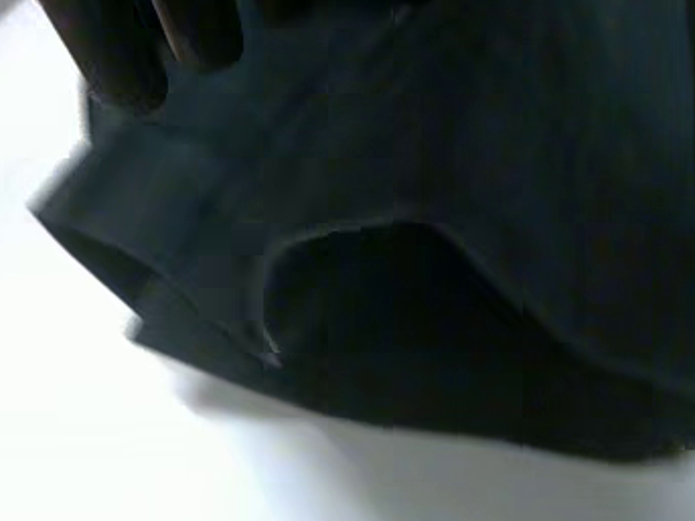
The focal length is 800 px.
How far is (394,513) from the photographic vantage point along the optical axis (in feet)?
0.737

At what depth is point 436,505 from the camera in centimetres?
22.1

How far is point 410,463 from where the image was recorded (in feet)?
0.761

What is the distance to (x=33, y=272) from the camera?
1.181 feet

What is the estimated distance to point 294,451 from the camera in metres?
0.249

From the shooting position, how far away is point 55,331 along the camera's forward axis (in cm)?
32.7

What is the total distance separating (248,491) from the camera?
0.807 feet

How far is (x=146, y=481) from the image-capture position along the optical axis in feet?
0.863
